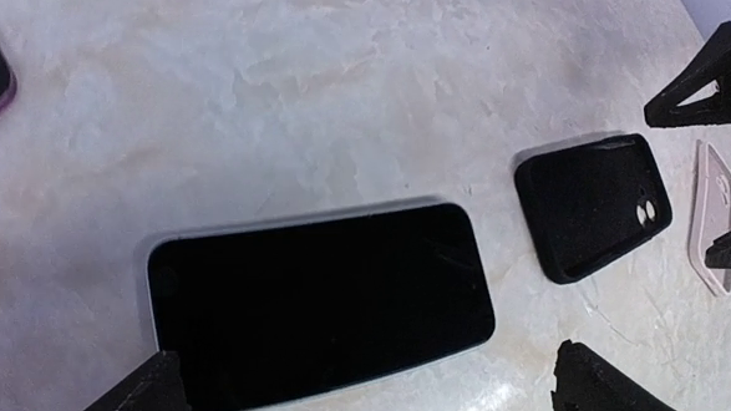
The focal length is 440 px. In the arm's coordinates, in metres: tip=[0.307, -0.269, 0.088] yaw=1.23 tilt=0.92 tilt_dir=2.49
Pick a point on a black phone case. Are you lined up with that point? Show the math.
Black phone case: pixel (579, 193)
Going straight down, the gripper lands at: (298, 363)
Offset right in the picture ≈ 0.173 m
Offset up in the picture ≈ 0.087 m
Picture right, in the arm's axes = (cos(yaw), sin(yaw)) = (cos(1.23), sin(1.23)) = (0.334, 0.942)
Picture up, in the arm's axes = (-sin(yaw), cos(yaw)) = (-0.942, 0.334)
Move = offset right × picture right + offset up × picture up = 0.173 × (0.334, 0.942) + 0.087 × (-0.942, 0.334) = (-0.024, 0.192) m
Goal = tip + move = (0.307, -0.269) + (-0.024, 0.192) = (0.283, -0.077) m
Length of the move = √((-0.024)² + 0.192²) = 0.193 m
Lined up (within 0.02 m)? 0.193 ≥ 0.02, so no
